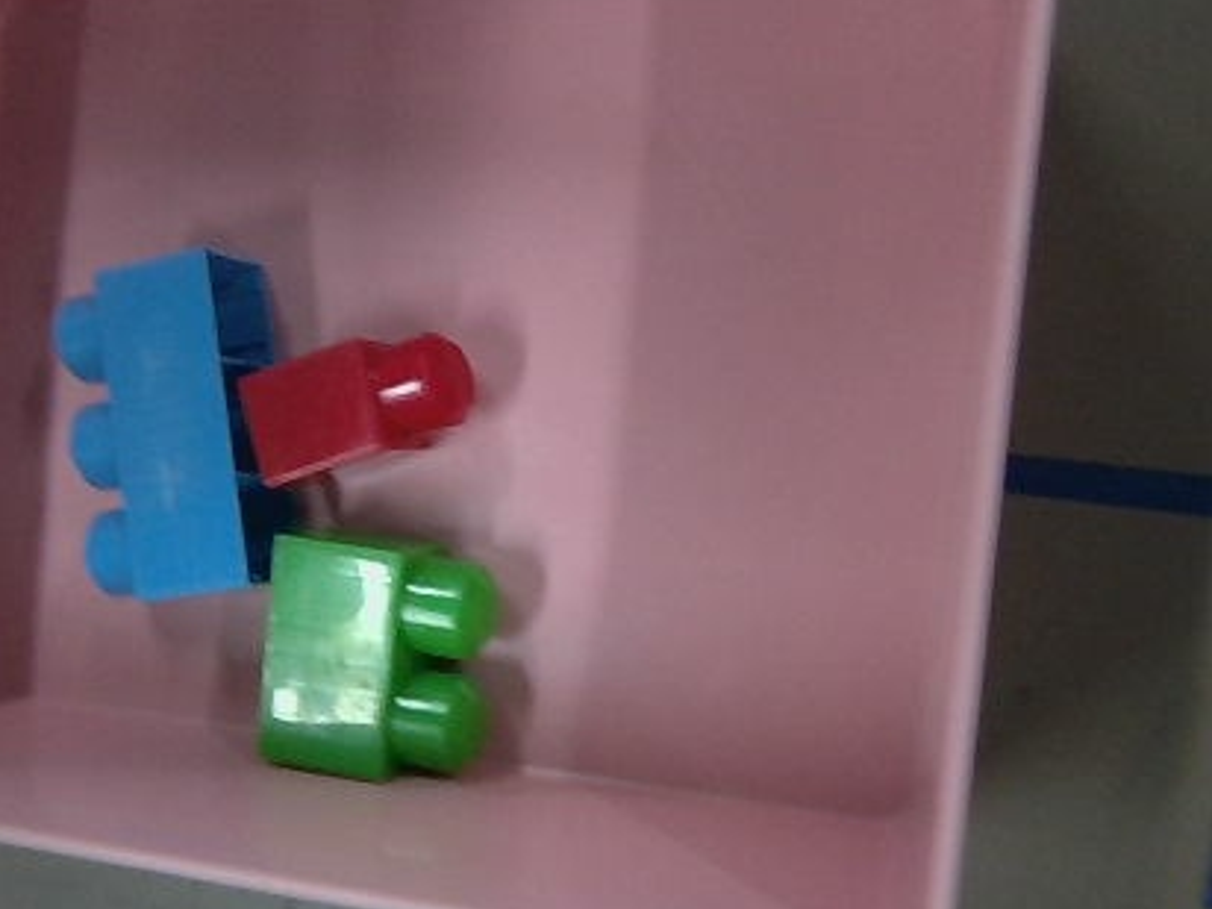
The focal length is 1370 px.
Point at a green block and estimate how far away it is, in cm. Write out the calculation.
Position in the image: (375, 622)
Edges: (368, 779), (388, 538)
Size in pixels = √((388 − 368)² + (779 − 538)²) = 242 px
Actual size ≈ 6.5 cm
Distance from the camera = focal length × actual size / size in pixels = 1370 × 6.5 / 242 = 36.8 cm
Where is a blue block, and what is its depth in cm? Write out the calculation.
Position in the image: (175, 328)
Edges: (154, 261), (198, 594)
Size in pixels = √((198 − 154)² + (594 − 261)²) = 336 px
Actual size ≈ 9.4 cm
Distance from the camera = focal length × actual size / size in pixels = 1370 × 9.4 / 336 = 38.3 cm
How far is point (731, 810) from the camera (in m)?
0.37
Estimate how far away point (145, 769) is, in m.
0.37
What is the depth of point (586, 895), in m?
0.30
